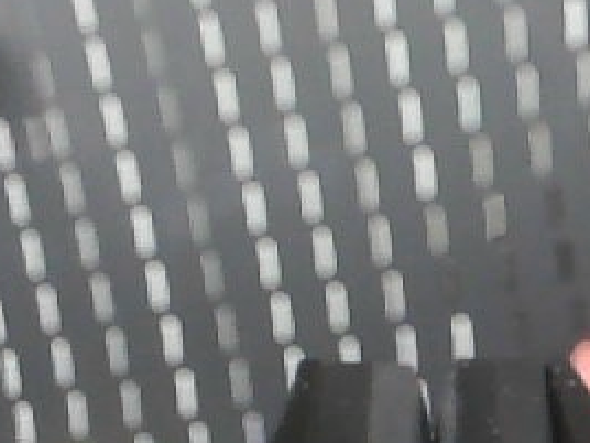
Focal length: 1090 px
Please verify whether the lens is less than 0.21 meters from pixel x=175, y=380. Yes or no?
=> No.
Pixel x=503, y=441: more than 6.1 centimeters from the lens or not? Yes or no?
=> Yes.
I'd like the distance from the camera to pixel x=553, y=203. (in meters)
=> 0.283 meters.
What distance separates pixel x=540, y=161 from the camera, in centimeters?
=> 28.1 centimeters.
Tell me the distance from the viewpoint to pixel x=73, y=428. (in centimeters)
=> 32.5 centimeters.
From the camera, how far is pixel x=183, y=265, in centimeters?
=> 30.7 centimeters.
